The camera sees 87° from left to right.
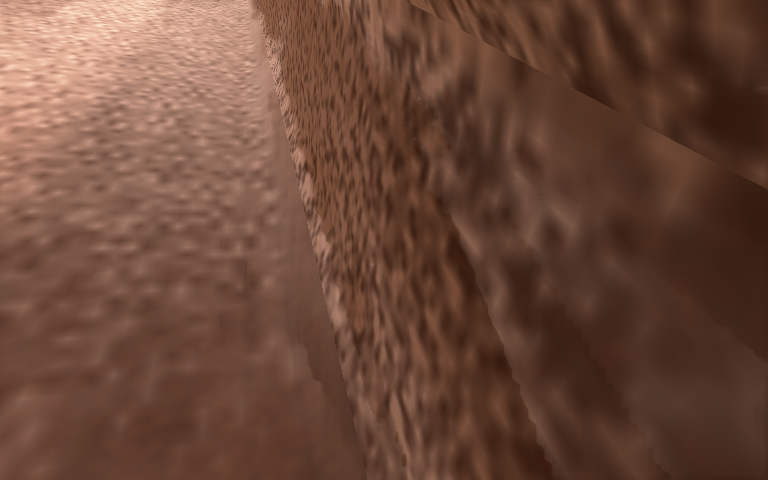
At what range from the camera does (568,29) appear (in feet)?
0.21

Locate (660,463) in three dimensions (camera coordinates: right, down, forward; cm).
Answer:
(4.6, 3.7, 6.8)

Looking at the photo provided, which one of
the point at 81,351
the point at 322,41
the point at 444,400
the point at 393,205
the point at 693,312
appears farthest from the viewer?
the point at 322,41

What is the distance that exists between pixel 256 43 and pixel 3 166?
620 mm

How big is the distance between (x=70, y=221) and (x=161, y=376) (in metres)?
0.18

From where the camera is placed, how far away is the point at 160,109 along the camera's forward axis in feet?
1.81

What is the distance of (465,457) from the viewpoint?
0.414 feet

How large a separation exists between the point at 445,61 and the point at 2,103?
592 millimetres

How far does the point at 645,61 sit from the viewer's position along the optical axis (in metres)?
0.05

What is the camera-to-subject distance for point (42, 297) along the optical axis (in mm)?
275

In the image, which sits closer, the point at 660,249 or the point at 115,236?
the point at 660,249

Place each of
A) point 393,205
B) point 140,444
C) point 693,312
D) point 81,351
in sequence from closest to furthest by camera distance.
point 693,312 < point 393,205 < point 140,444 < point 81,351

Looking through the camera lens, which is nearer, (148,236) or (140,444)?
(140,444)

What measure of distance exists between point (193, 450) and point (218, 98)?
0.55 meters

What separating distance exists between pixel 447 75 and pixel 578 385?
0.307ft

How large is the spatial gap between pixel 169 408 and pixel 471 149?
8.76 inches

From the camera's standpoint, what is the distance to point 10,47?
2.042 feet

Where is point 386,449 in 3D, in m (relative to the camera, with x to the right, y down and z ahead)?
(0.001, 0.095, 0.186)

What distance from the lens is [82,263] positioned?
306 mm

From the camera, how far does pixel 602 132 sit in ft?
0.23

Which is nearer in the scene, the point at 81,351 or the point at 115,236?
the point at 81,351

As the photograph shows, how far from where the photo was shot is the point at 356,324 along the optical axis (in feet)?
0.78

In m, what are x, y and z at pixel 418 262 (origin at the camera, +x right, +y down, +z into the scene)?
(0.013, 0.009, 0.158)
